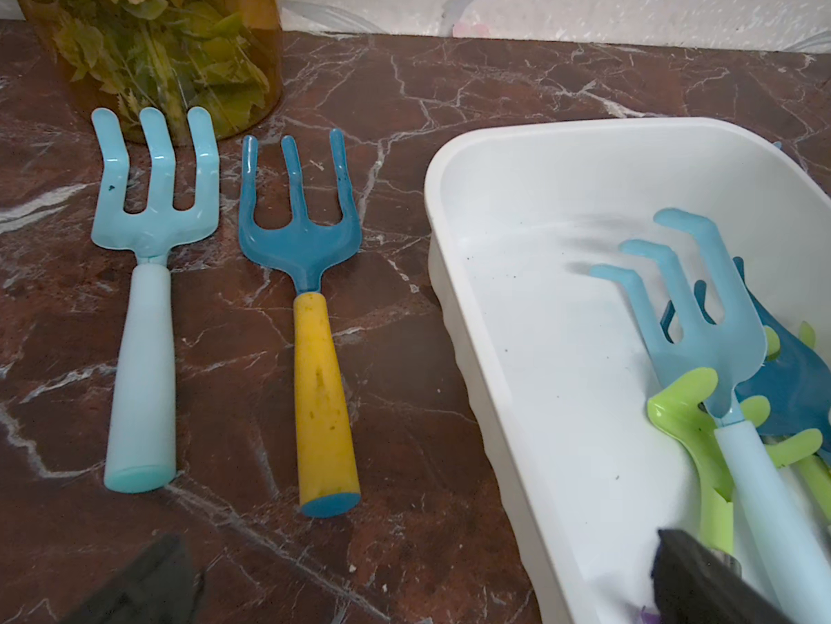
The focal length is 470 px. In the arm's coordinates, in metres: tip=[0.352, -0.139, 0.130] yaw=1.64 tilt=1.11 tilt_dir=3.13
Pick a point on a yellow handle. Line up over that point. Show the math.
Yellow handle: at (329, 480)
Where the gripper would land: (372, 607)
Error right in the image ≈ -0.022 m
Error up in the image ≈ 0.040 m
Image right, in the arm's axes = (cos(yaw), sin(yaw)) = (cos(1.64), sin(1.64)) = (-0.069, 0.998)
Image up, in the arm's axes = (-sin(yaw), cos(yaw)) = (-0.998, -0.069)
Move = error right · image right + error up · image up = -0.022 · (-0.069, 0.998) + 0.040 · (-0.998, -0.069) = (-0.038, -0.025) m
Goal = tip + move = (0.352, -0.139) + (-0.038, -0.025) = (0.314, -0.164) m
Length of the move = √((-0.038)² + (-0.025)²) = 0.045 m
Lined up already (within 0.02 m)? 0.045 ≥ 0.02, so no
